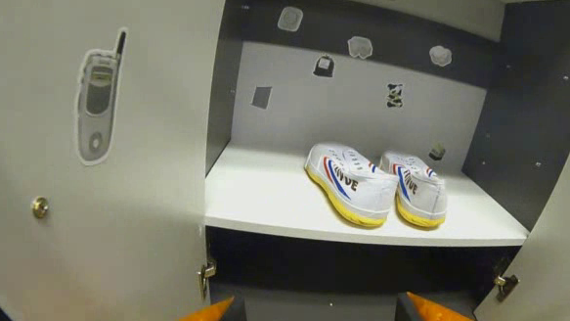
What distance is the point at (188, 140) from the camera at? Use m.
around 0.270 meters
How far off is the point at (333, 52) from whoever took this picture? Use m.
around 0.530 meters
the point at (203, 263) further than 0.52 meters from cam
no
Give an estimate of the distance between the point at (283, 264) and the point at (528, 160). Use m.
around 0.507 meters
